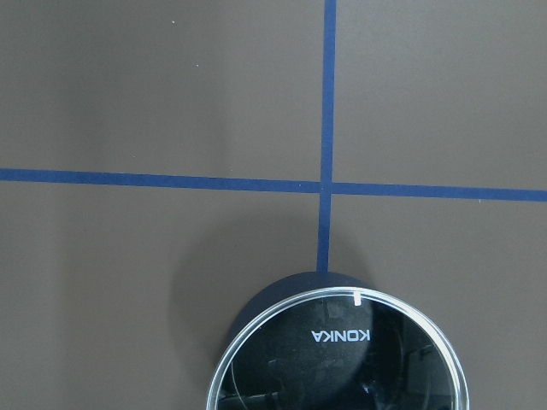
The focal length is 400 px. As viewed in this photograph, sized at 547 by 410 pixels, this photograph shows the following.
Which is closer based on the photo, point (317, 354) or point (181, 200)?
point (317, 354)

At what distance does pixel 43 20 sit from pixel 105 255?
0.20 metres

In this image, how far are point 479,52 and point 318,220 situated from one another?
203 millimetres

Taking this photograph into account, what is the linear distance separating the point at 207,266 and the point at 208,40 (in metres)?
0.19

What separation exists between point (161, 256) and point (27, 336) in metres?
0.13

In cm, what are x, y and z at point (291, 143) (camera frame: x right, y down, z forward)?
(1.6, -5.4, 33.9)

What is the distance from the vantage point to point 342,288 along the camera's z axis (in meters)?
0.25

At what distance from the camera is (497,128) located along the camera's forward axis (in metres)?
0.35

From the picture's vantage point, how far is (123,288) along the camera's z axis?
337mm

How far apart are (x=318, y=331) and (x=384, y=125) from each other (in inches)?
7.12

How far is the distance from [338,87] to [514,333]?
0.27 meters

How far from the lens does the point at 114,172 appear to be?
0.33 meters

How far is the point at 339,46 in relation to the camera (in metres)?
0.34

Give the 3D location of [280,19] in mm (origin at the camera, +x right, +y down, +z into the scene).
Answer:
(6, -158, 334)

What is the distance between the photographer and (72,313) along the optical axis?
336 millimetres

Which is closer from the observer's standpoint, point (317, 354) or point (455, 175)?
point (317, 354)

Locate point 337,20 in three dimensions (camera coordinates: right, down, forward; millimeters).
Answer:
(54, -158, 336)

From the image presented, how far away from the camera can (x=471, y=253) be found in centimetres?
35.3

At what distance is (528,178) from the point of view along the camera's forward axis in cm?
35.2

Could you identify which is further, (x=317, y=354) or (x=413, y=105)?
(x=413, y=105)

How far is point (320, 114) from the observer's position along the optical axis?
33.9 cm
